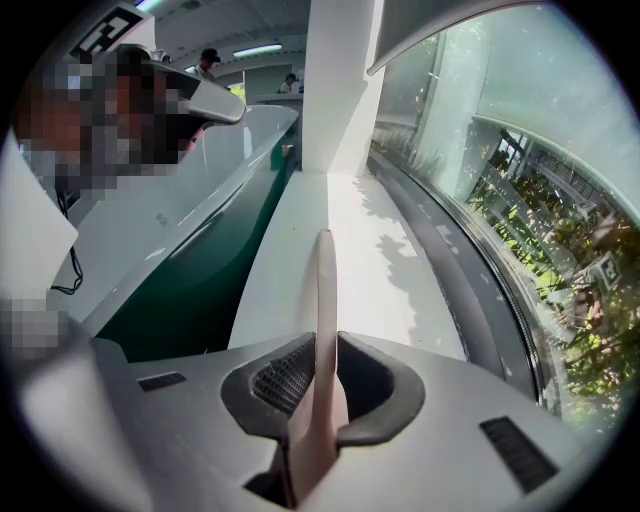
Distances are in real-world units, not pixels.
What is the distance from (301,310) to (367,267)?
114 mm

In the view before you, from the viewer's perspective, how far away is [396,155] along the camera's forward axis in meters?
0.59

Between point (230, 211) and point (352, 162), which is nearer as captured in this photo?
point (230, 211)

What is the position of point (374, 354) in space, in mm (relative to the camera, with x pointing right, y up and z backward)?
(29, -51, -71)

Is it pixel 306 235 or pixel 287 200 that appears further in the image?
pixel 287 200

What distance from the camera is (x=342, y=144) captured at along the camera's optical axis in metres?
0.40

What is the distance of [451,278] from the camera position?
0.590ft

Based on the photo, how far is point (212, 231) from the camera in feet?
0.49

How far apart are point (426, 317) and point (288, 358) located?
0.18 m

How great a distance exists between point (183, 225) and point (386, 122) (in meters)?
1.14

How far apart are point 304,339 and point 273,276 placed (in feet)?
0.40

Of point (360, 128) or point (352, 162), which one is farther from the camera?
point (352, 162)

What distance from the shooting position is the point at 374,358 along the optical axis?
67 millimetres

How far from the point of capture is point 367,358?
0.235 feet

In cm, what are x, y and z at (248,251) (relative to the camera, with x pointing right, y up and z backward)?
(-11.9, 1.2, -23.8)

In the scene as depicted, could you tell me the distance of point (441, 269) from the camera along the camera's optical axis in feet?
0.66

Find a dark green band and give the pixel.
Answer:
(190, 284)

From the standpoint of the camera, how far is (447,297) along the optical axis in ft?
0.60
